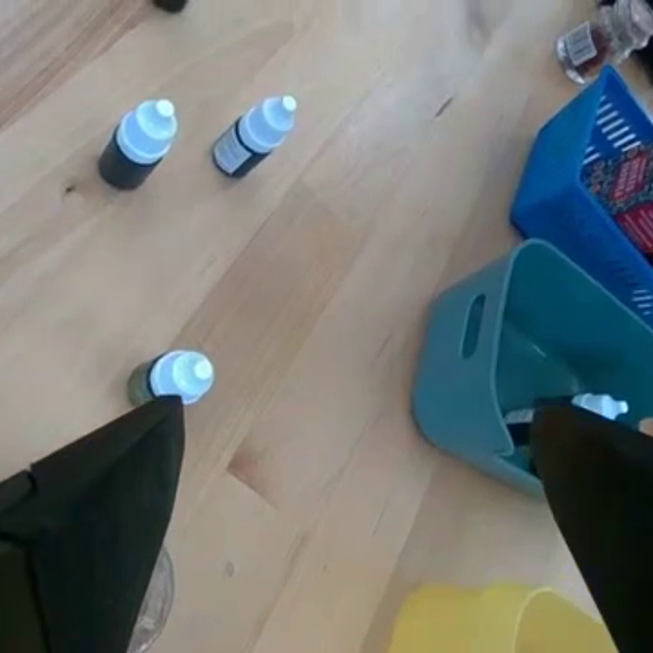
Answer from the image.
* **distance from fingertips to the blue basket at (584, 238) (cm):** 28
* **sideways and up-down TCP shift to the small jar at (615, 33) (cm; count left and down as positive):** [-21, -10]
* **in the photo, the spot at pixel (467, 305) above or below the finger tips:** above
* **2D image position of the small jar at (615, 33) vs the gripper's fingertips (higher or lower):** higher
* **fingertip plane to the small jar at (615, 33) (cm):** 37
